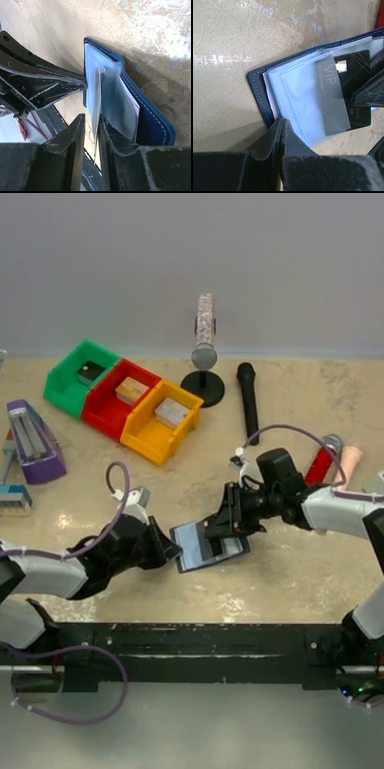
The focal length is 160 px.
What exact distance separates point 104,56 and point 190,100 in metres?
0.082

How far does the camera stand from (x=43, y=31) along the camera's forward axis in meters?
0.278

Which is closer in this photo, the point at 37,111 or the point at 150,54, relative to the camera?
the point at 150,54

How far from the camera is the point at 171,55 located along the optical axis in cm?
11.8

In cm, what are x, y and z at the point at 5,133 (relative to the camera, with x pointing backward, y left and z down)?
(-254.1, 149.5, 63.3)

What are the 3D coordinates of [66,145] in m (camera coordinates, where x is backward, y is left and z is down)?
(-0.073, 0.014, 0.024)

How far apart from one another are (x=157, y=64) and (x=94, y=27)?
0.280 feet

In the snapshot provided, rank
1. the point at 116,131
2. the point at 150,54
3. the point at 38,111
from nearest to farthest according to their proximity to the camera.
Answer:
the point at 116,131, the point at 150,54, the point at 38,111

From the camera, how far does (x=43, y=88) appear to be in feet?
0.662

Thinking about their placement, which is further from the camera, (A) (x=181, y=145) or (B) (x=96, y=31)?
(B) (x=96, y=31)

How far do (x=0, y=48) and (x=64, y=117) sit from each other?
188mm

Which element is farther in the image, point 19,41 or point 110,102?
point 19,41

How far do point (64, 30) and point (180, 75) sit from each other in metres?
0.171

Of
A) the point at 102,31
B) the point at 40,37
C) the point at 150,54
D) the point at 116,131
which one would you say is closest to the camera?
the point at 116,131

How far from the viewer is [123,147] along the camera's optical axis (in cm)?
7.2

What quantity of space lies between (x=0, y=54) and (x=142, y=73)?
0.151 m

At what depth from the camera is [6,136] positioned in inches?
99.35

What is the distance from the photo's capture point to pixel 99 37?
173 millimetres

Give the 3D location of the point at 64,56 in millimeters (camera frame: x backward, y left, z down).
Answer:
(-248, 49, -61)

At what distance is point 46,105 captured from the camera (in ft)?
0.710

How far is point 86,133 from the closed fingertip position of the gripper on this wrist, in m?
0.134

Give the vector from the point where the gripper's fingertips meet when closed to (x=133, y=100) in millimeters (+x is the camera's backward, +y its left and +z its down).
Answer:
(31, -33, -16)

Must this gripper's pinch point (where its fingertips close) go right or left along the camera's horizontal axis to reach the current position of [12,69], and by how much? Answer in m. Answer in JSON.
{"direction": "left", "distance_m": 0.087}

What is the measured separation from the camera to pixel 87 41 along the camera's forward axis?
0.182 metres

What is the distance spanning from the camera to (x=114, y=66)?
0.463ft

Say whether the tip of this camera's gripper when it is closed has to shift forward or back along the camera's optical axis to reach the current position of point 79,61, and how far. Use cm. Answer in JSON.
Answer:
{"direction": "forward", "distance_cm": 6.9}

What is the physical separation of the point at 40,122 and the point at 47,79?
34.1 cm
